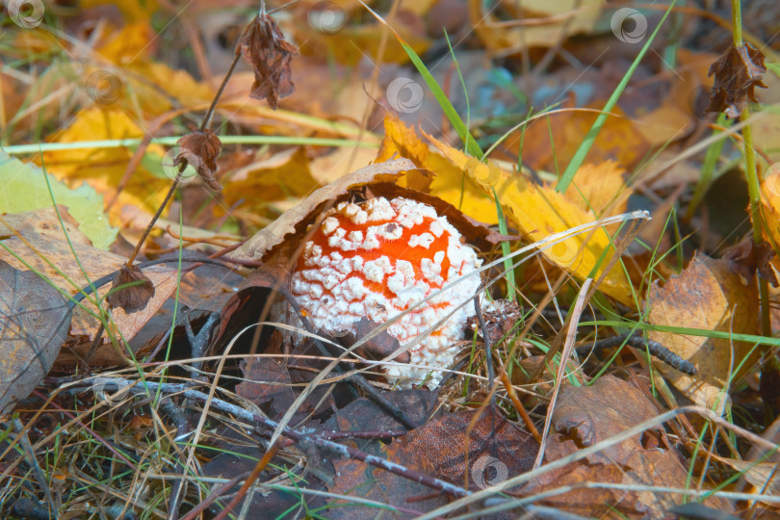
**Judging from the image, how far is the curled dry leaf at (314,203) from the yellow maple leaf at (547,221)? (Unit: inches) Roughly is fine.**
About 3 inches, straight-line.

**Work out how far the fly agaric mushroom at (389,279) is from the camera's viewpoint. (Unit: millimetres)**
247 millimetres or so.

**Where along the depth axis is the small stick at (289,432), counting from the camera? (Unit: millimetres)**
I'd say 217 millimetres.

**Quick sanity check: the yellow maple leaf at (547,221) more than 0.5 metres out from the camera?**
no

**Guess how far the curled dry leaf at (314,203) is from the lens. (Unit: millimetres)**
It's 241 millimetres away.

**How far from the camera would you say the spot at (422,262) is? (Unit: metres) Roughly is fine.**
Around 0.25 metres.

